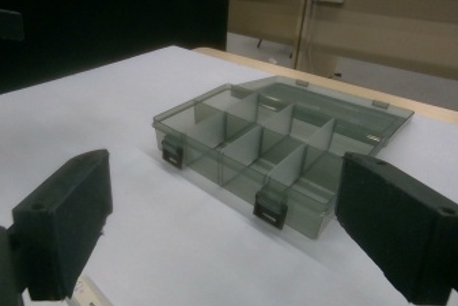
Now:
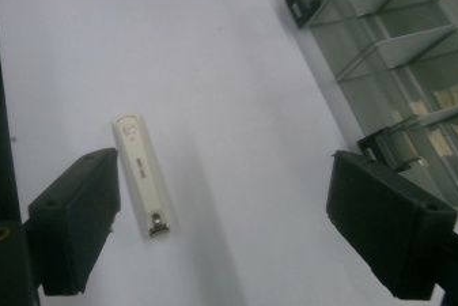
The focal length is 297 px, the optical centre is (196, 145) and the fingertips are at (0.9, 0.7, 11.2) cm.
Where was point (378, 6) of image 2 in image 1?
[221, 136]
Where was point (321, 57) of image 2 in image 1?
[204, 178]
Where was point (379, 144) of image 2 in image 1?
[263, 205]
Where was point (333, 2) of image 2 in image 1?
[189, 145]
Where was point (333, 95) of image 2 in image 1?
[223, 195]
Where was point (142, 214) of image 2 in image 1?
out of view
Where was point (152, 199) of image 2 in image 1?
out of view
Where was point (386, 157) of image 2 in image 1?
[272, 210]
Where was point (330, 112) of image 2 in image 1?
[227, 206]
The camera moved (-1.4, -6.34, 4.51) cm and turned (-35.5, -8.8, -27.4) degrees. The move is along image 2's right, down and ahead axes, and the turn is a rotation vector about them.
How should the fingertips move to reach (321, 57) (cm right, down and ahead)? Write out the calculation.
In image 1: (204, 178)
Lens distortion: small
Without the rotation = (204, 178) rotated by (35.5, 8.8, 27.4) degrees = (284, -1)
Parallax in y = -1 - 57 = -58 px
Pixels from centre = -1 - 145 = -146 px
Depth = (focal length × move down - pixels from centre × move ahead) / parallax = (297 × (-6.34) - (-146) × 4.51) / (-58) = (-1882.98 - (-658.46)) / (-58) = -1224.52 / (-58) = 21.1 cm
Right of the camera = (x - centre x) × depth / focal length = (321 - 196) × 21.1 / 297 = 8.9 cm
Down from the camera = (y - centre y) × depth / focal length = (57 - 145) × 21.1 / 297 = -6.3 cm
Offset = (right, down, depth) - fingertips = (8.9, -6.3, 21.1) - (0.9, 0.7, 11.2) = (8.0, -7.0, 9.9) cm
If I closed now, would that point be between the fingertips? no
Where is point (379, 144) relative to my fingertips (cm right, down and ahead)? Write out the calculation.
In image 1: (263, 205)
Lens distortion: small
Without the rotation = (263, 205) rotated by (35.5, 8.8, 27.4) degrees = (324, 58)
Parallax in y = 58 - 144 = -86 px
Pixels from centre = 58 - 145 = -87 px
Depth = (focal length × move down - pixels from centre × move ahead) / parallax = (297 × (-6.34) - (-87) × 4.51) / (-86) = (-1882.98 - (-392.37)) / (-86) = -1490.61 / (-86) = 17.3 cm
Right of the camera ≈ 10.8 cm
Down from the camera ≈ 0.0 cm
Offset = (right, down, depth) - fingertips = (10.8, 0.0, 17.3) - (0.9, 0.7, 11.2) = (9.9, -0.7, 6.1) cm
If I closed now, would that point be between the fingertips? no
